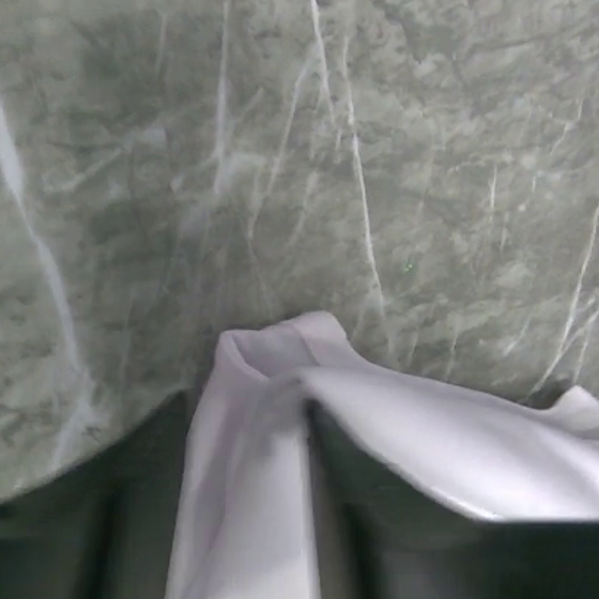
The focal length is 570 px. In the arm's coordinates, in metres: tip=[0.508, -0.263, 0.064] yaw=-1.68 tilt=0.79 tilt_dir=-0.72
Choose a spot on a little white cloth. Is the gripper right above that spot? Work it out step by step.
Little white cloth: at (257, 506)
Where the gripper would land: (183, 366)
Error right in the image ≈ 0.011 m
Error up in the image ≈ -0.039 m
Image right, in the arm's axes = (cos(yaw), sin(yaw)) = (cos(-1.68), sin(-1.68)) = (-0.109, -0.994)
Image up, in the arm's axes = (-sin(yaw), cos(yaw)) = (0.994, -0.109)
Move = error right × image right + error up × image up = 0.011 × (-0.109, -0.994) + (-0.039) × (0.994, -0.109) = (-0.040, -0.007) m
Target = tip + move = (0.508, -0.263) + (-0.040, -0.007) = (0.468, -0.270) m
Length of the move = √((-0.040)² + (-0.007)²) = 0.041 m
Lined up (within 0.02 m)? 0.041 ≥ 0.02, so no
